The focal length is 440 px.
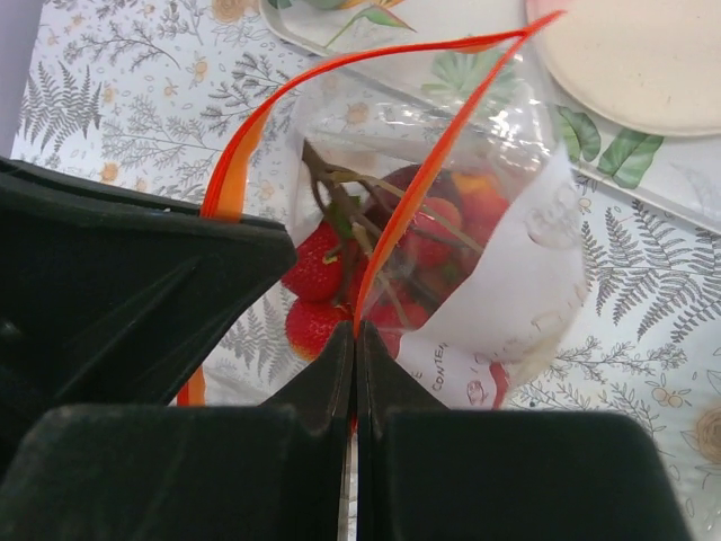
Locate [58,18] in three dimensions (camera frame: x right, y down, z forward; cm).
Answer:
(-33.3, -28.2, 48.1)

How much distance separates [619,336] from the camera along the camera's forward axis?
1.032ft

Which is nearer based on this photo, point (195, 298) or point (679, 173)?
point (195, 298)

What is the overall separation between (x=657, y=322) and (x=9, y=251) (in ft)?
1.168

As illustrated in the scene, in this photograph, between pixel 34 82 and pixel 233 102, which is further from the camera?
pixel 34 82

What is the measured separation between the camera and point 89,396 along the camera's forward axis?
111 mm

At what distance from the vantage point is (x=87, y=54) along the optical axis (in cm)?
46.8

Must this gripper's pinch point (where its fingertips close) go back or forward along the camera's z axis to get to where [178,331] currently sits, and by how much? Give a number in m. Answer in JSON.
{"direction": "back", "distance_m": 0.024}

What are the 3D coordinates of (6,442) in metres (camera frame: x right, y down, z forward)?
(-0.074, 0.035, 0.091)

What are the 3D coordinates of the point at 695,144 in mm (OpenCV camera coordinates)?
(225, -88, 294)

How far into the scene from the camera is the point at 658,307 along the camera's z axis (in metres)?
0.307

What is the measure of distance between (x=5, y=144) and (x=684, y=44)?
0.664 meters

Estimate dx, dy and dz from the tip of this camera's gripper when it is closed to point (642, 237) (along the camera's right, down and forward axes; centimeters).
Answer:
(20.0, -4.6, 16.0)

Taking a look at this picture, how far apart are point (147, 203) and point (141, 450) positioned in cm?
10.0

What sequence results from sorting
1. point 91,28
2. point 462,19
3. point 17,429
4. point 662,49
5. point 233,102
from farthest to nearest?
point 91,28, point 233,102, point 462,19, point 662,49, point 17,429

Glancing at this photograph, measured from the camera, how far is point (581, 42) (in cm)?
30.4

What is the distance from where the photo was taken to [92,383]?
0.110 metres

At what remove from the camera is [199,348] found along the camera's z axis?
12.6cm

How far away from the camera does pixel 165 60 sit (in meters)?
0.436

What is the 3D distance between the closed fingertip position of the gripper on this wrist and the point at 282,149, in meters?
0.289

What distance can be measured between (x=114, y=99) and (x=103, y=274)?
44.1cm

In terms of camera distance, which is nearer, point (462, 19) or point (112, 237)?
point (112, 237)

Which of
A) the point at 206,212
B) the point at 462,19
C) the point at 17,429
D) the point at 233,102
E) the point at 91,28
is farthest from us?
the point at 91,28

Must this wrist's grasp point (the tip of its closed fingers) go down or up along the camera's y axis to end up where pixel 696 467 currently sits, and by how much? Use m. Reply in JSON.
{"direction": "down", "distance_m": 0.112}

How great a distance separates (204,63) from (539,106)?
0.308 meters

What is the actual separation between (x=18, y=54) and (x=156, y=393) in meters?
0.590

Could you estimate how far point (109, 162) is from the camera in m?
0.459
